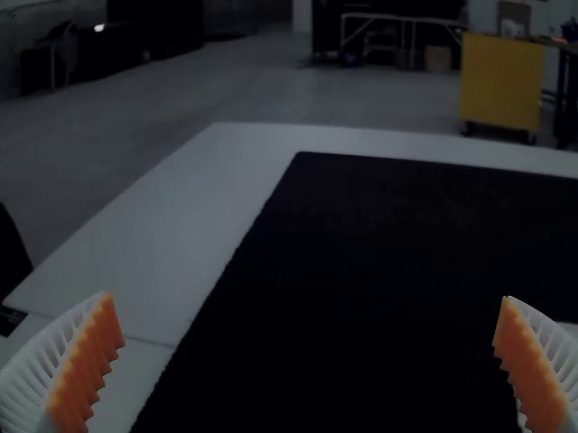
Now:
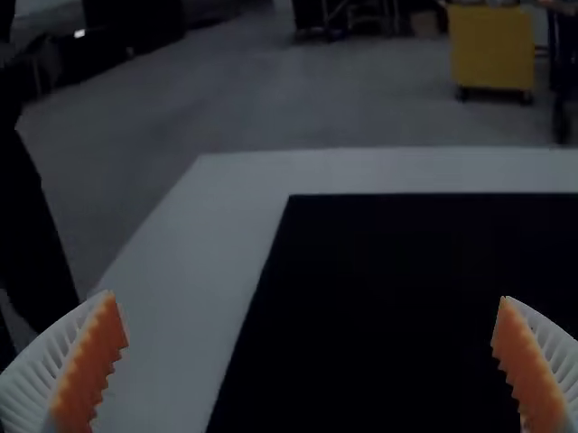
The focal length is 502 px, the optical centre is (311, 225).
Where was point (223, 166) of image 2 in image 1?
[237, 125]
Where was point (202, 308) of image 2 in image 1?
[208, 212]
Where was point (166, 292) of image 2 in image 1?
[175, 200]
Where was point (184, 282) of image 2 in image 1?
[193, 195]
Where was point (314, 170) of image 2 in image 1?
[322, 134]
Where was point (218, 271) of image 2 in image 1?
[226, 189]
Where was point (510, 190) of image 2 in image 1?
[503, 164]
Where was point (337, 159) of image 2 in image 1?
[344, 129]
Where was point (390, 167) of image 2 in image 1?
[392, 138]
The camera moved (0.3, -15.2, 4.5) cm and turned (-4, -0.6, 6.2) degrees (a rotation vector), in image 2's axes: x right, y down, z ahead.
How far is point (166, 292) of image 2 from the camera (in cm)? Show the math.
Same point in image 1: (175, 200)
Lens distortion: too large to triangulate
Estimated depth ≈ 63.8 cm
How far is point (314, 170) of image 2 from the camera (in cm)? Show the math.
Same point in image 1: (322, 134)
Lens distortion: small
With the camera's turn undone = (322, 134) rotated by (4, 0.6, -6.2) degrees = (315, 96)
Shift in y = 96 - 170 = -74 px
Pixels from centre = 96 - 225 = -129 px
Depth = (focal length * move down - pixels from centre * move ahead) / shift = (502 * (-15.2) - (-129) * 4.5) / (-74) = (-7630.4 - (-580.5)) / (-74) = -7049.9 / (-74) = 95.3 cm
